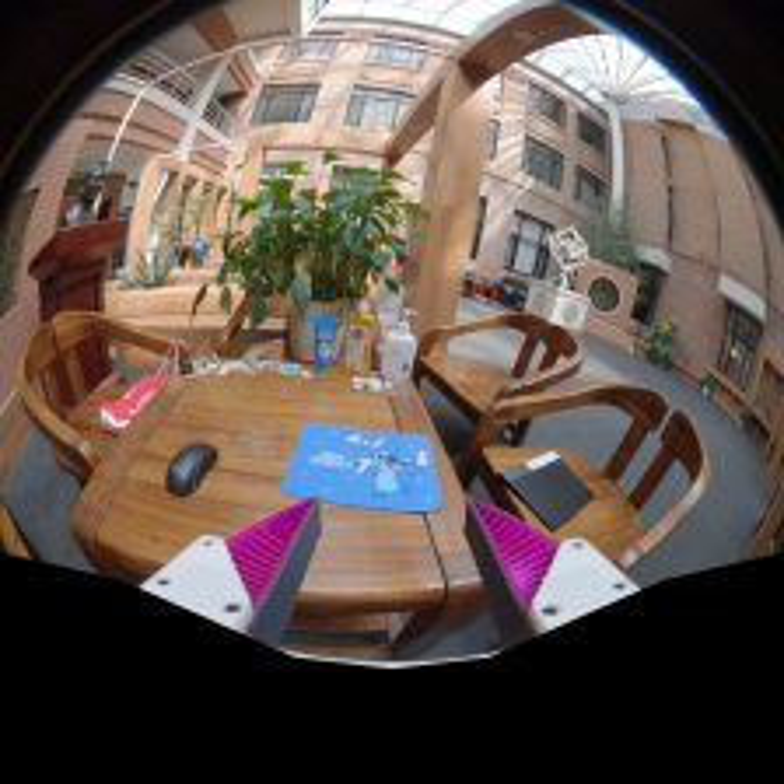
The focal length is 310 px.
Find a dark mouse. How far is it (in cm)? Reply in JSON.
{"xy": [190, 467], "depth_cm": 38.9}
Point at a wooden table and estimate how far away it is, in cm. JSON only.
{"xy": [211, 509], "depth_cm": 36.6}
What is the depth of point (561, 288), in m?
4.977
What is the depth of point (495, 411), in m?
0.897
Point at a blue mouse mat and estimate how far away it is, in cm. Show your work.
Pixel: (365, 463)
Opposite edges: (292, 459), (438, 477)
Size in the image = sqrt((438 - 292)^2 + (477 - 459)^2) = 147 px
True size ≈ 25.7 cm
Distance from the camera = focal length * true size / size in the image = 310 * 25.7 / 147 = 54.2 cm
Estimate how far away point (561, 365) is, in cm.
114.4
